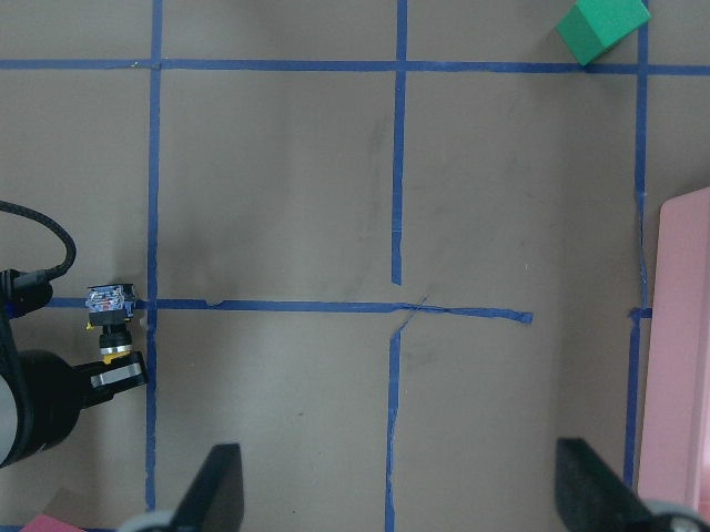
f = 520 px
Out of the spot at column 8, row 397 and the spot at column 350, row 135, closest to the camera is the spot at column 8, row 397.
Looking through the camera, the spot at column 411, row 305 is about 50.9 cm away.
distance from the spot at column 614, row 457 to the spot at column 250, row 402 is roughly 36.6 cm
